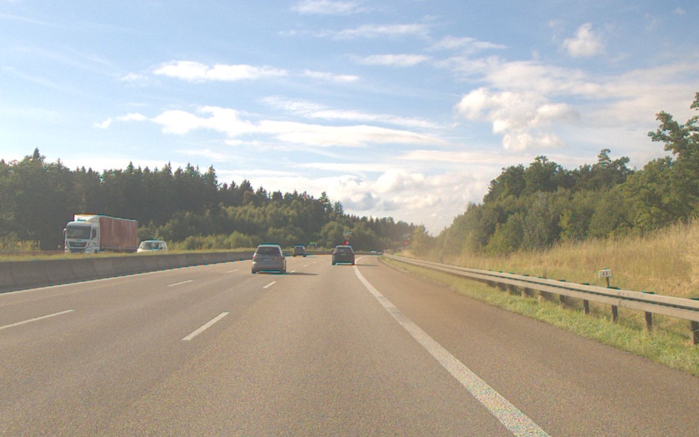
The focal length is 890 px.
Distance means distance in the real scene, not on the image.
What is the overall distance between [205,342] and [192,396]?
4882mm

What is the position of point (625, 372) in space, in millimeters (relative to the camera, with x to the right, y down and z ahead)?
(3387, 1807, 10912)

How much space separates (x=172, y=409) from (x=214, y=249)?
7225 cm

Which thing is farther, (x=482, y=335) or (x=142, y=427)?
(x=482, y=335)

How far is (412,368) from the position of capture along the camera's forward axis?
11.2m

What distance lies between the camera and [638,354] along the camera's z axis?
12720mm

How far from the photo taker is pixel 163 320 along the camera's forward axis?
58.1 feet

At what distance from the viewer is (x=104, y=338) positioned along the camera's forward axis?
1413 centimetres

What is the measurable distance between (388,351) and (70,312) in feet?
30.3

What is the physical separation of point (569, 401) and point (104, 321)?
35.6 feet

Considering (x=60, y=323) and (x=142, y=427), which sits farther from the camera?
(x=60, y=323)

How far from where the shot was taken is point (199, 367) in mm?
10850

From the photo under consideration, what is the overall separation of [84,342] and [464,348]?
5787mm

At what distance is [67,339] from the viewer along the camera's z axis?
13.9 meters

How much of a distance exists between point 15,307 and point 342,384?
13.4 m

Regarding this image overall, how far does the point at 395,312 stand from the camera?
2036cm

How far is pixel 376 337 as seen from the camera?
14.7 m

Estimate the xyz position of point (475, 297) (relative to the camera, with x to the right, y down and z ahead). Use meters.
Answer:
(3.80, 2.28, 26.75)

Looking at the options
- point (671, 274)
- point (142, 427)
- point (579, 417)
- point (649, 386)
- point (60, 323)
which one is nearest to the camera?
point (142, 427)

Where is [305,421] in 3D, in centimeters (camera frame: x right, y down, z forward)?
(-38, 168, 761)

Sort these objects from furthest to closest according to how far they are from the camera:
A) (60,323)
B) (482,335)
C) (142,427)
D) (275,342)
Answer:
(60,323) > (482,335) > (275,342) > (142,427)

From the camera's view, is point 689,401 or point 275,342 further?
point 275,342

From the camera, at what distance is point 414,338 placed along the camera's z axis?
48.4 ft
